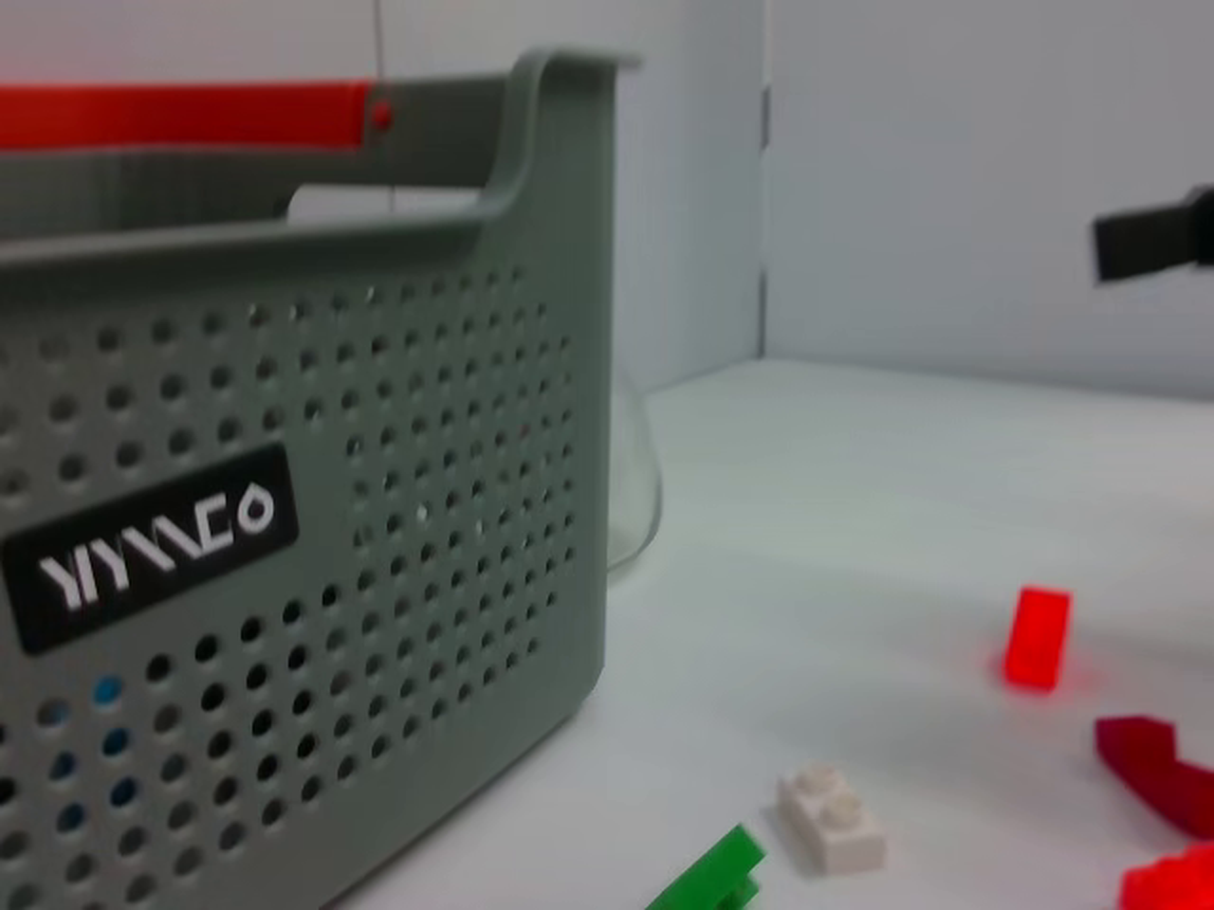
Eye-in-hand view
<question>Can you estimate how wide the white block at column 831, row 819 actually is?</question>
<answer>0.018 meters.</answer>
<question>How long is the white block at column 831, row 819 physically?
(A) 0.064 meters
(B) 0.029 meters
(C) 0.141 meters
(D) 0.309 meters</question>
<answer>B</answer>
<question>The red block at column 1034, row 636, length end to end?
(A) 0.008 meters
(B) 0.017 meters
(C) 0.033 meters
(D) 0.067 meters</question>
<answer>C</answer>
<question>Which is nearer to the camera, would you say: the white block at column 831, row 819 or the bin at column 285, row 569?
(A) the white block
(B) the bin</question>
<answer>B</answer>
